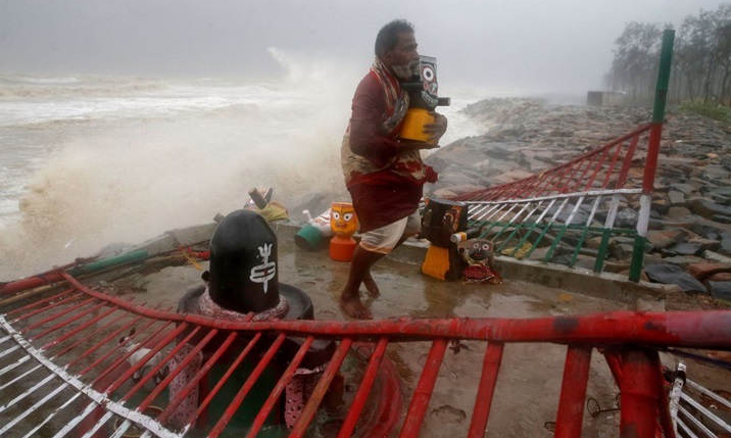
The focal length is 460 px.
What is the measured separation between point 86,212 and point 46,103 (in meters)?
20.9

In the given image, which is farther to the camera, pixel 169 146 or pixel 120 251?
pixel 169 146

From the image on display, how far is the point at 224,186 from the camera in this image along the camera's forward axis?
473 inches

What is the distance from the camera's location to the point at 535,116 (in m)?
26.3

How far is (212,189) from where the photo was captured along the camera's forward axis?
457 inches

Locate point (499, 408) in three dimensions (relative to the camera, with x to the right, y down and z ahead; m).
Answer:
(0.69, 0.97, 2.37)

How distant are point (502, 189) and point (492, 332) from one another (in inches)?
195

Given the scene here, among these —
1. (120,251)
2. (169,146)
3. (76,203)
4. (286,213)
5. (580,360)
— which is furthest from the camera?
(169,146)

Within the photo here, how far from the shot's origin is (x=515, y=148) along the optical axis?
1344 cm

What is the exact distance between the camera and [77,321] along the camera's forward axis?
11.1ft

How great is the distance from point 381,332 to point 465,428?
3.70 ft

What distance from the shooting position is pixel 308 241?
485 cm

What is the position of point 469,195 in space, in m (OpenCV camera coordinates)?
(1.41, -0.32, 6.29)

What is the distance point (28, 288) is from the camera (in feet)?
11.0

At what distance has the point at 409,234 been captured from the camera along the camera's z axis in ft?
11.2

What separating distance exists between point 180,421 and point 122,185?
1007 cm

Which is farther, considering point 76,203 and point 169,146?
point 169,146

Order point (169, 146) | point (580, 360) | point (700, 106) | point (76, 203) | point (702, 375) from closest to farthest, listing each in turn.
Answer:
point (580, 360) → point (702, 375) → point (76, 203) → point (169, 146) → point (700, 106)

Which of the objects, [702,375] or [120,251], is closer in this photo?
[702,375]

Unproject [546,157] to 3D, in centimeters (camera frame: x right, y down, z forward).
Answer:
(455, -154, 1159)

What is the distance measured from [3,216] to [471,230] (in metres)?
9.73

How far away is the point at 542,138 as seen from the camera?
15591 mm

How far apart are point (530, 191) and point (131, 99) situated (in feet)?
102
